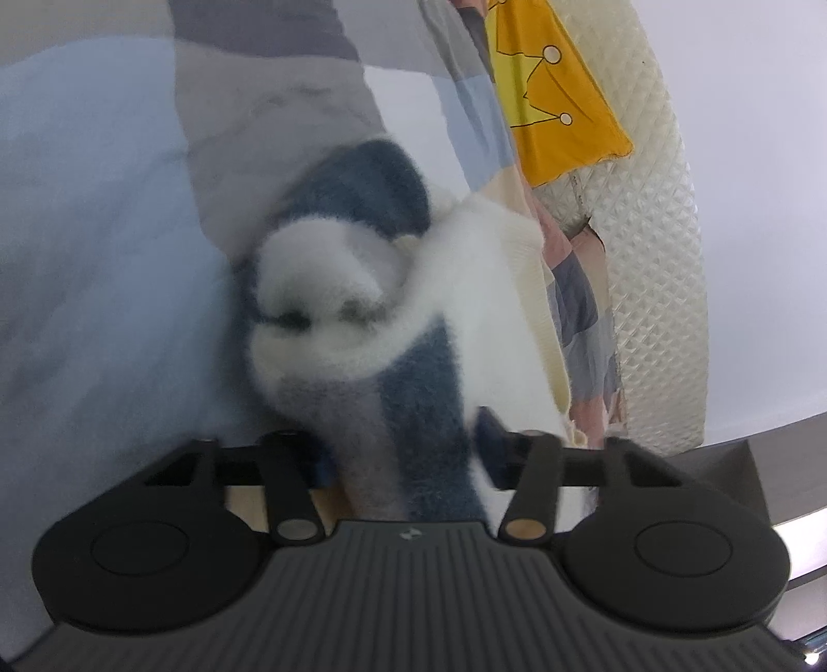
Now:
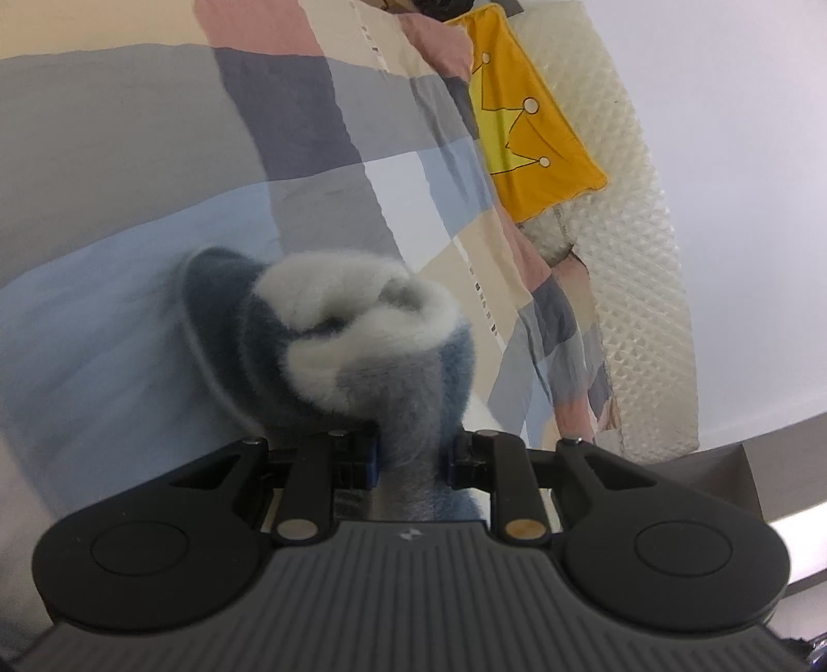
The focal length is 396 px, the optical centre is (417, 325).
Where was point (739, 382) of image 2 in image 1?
[749, 376]
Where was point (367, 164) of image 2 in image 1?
[368, 69]
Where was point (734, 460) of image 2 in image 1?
[738, 457]
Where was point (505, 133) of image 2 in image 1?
[523, 82]
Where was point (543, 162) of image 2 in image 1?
[564, 119]
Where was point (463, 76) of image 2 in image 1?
[479, 8]
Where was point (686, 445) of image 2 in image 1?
[691, 440]
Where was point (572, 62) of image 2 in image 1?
[597, 15]
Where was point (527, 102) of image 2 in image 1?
[548, 50]
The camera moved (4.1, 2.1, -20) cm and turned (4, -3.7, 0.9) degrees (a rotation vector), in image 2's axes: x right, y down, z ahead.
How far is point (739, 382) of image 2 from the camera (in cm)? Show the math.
In image 1: (749, 376)
Lens distortion: too large to triangulate
Depth ≈ 125.2 cm
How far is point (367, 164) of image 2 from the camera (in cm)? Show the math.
In image 1: (368, 69)
Lens distortion: too large to triangulate
Depth ≈ 49.4 cm
